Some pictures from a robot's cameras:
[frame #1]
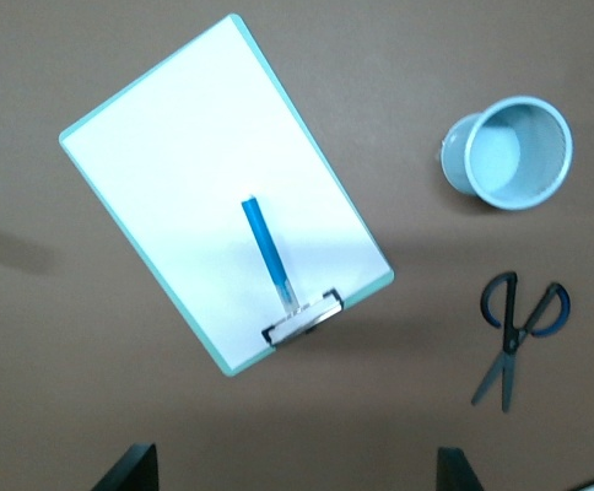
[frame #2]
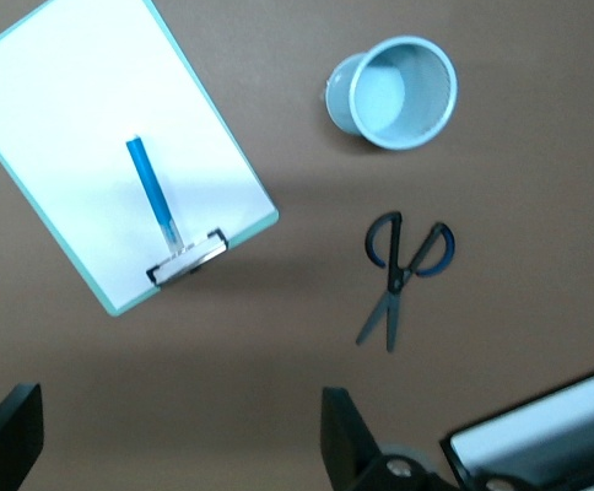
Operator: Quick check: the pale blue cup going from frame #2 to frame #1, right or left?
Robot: right
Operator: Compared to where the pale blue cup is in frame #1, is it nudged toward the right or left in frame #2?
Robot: left
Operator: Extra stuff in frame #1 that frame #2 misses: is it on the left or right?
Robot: left
